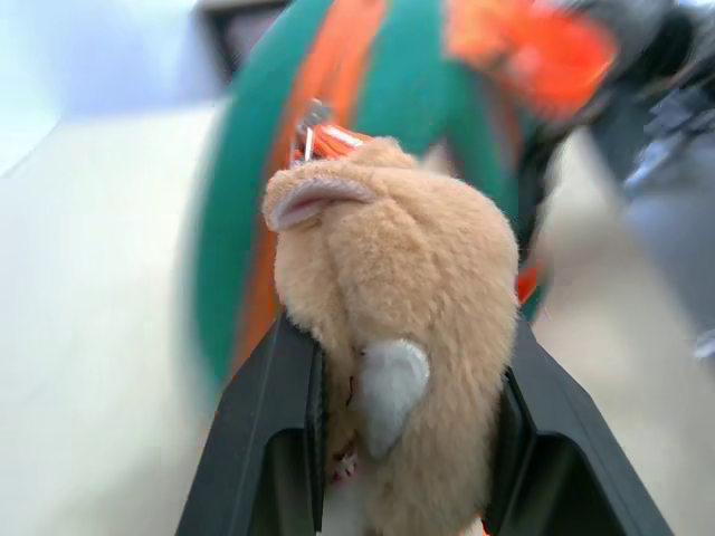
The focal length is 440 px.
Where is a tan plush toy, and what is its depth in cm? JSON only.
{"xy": [396, 261], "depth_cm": 6.7}
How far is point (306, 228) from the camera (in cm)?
7.8
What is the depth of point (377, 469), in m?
0.07
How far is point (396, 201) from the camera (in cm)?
7.2
